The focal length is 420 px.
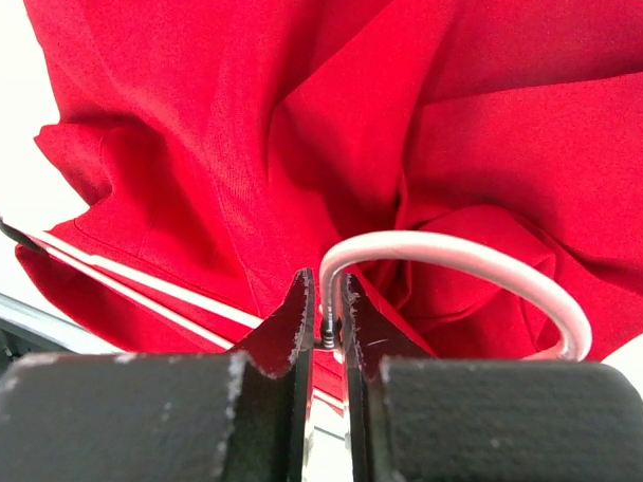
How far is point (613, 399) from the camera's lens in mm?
35

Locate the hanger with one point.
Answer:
(455, 251)

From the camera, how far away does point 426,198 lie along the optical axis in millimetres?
194

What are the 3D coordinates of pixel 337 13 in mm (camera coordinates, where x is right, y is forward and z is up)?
(6, 162, 89)

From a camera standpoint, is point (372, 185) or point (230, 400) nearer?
point (230, 400)

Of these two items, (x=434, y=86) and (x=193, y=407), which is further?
(x=434, y=86)

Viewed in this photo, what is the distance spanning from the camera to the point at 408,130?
0.599 ft

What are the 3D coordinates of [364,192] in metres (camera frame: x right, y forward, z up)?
(0.020, 0.194, 0.022)

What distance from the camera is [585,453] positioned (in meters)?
0.032

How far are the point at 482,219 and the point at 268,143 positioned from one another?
103mm

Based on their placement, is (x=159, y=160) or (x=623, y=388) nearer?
(x=623, y=388)

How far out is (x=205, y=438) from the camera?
34 mm

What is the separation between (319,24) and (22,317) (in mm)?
472

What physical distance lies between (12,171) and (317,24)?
0.338m

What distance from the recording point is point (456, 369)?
3.6cm

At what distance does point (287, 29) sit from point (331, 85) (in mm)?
27

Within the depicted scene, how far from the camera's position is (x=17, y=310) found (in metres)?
0.459

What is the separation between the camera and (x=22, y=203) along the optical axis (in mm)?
378
